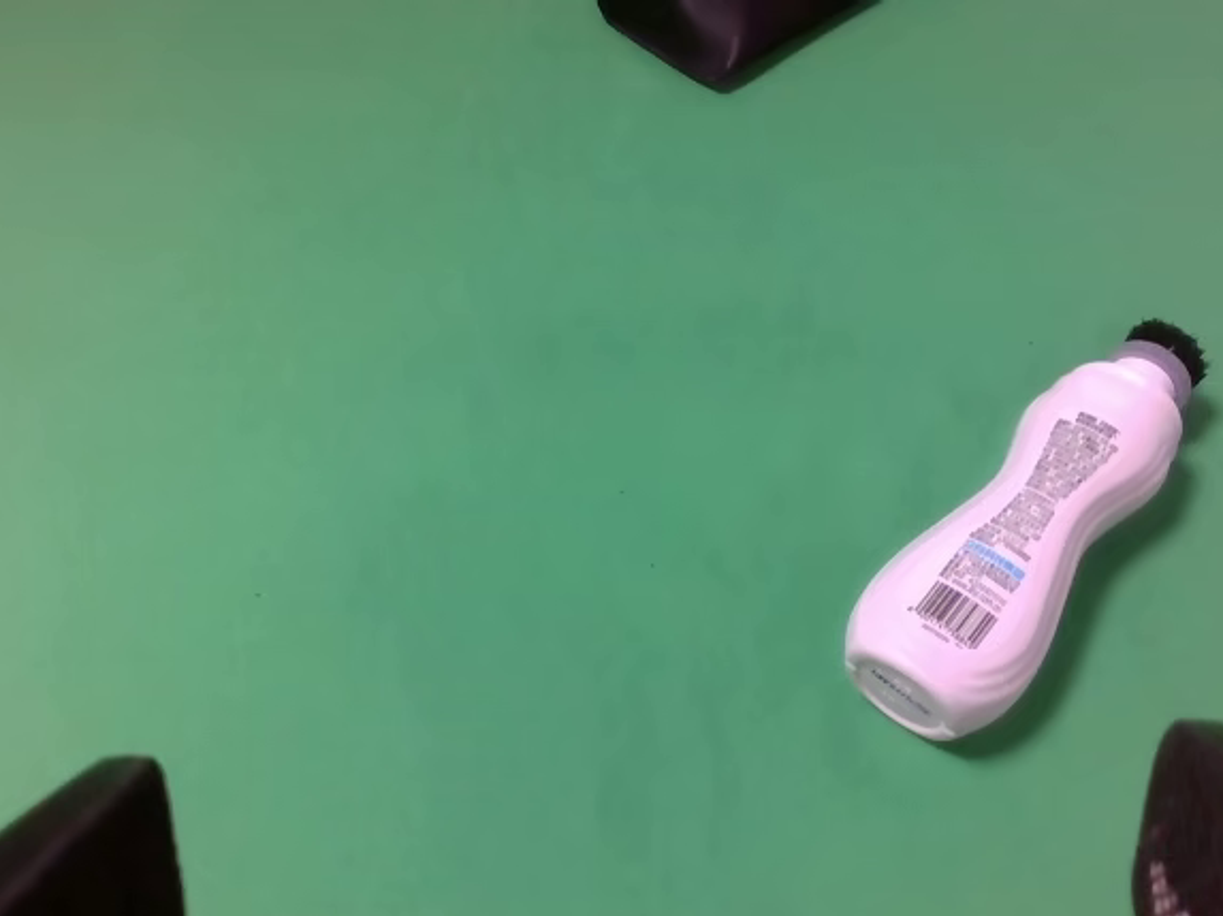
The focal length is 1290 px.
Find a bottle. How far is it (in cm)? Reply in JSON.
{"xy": [957, 620], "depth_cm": 33.8}
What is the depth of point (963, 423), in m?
0.408
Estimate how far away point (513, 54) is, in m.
0.497
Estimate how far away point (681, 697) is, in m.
0.368
